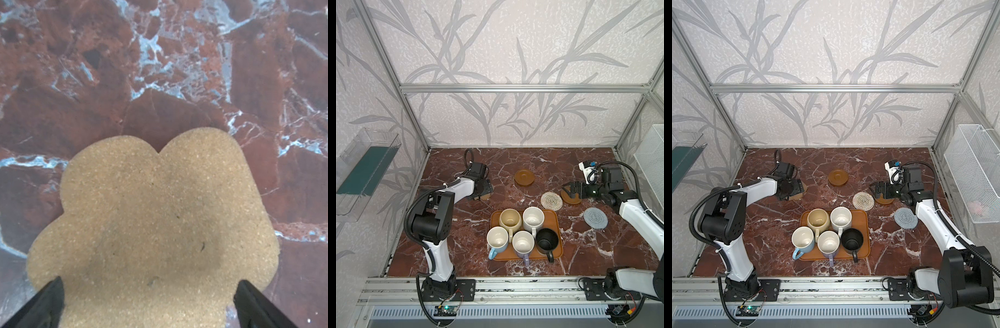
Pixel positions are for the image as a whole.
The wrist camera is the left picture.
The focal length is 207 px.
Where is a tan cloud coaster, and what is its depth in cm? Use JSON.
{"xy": [151, 221], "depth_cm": 10.3}
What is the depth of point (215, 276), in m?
0.107
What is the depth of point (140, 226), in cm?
10.2
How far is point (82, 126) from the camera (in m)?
0.105
